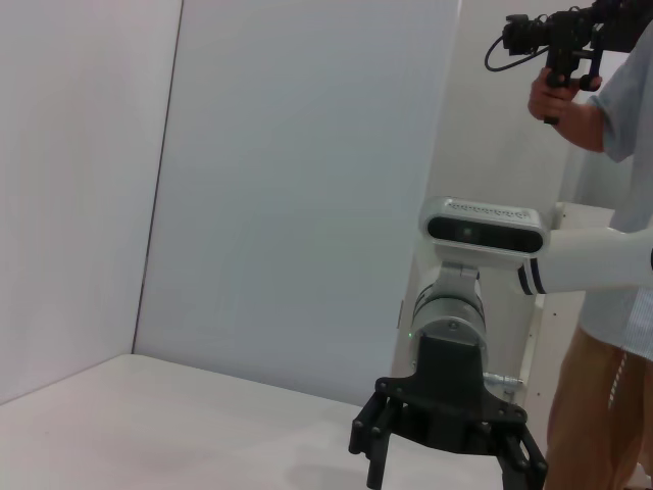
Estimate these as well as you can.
Question: How far off is point (287, 275) from point (30, 418) in cm?
Answer: 38.3

Question: Quick one: depth of point (287, 275) in cm?
Answer: 90.3

Question: Can you tell how far point (360, 167) is from the camera in cm?
Answer: 88.0

Question: Is point (489, 105) at a shallower depth than point (164, 262)? True or false?
Answer: false

